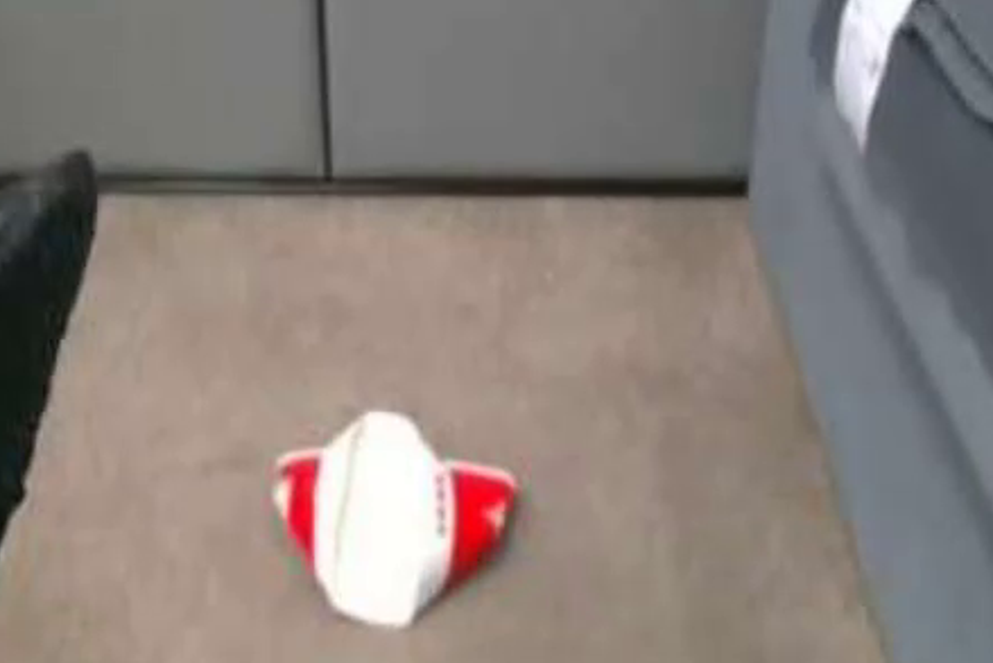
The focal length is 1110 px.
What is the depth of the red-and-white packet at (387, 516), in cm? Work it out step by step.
Actual span ≈ 12.7 cm
Opposite edges: (308, 561), (476, 466)
Apparent span = √((476 − 308)² + (561 − 466)²) = 193 px
Distance = focal length × actual span / apparent span = 1110 × 12.7 / 193 = 73.0 cm
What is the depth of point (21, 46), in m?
1.047
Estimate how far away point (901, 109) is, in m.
0.583
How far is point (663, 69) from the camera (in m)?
1.072
